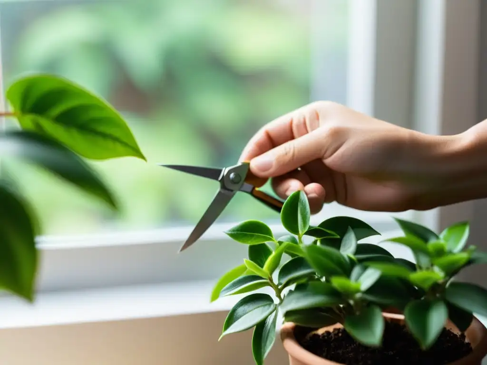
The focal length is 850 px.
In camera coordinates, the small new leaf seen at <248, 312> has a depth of 61 centimeters.
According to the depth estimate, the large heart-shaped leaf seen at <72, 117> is 55 centimeters from the camera.
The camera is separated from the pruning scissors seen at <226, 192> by 74 centimeters.
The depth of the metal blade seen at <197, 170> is 73 centimeters.
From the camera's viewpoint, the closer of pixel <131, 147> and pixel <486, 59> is pixel <131, 147>.
